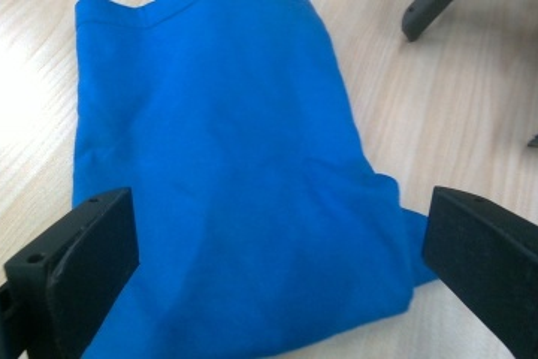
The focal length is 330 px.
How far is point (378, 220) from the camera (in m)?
0.136
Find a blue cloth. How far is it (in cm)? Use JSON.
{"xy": [280, 238], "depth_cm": 13.7}
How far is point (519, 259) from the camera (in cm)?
6.4
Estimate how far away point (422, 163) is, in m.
0.173
